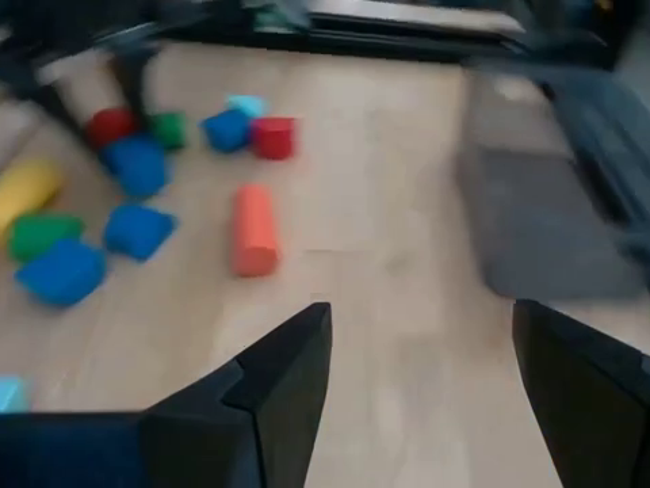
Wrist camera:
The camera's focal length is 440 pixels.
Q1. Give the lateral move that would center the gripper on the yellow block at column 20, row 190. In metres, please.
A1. The left/right displacement of the yellow block at column 20, row 190 relative to the tool tip is 0.247 metres to the left.

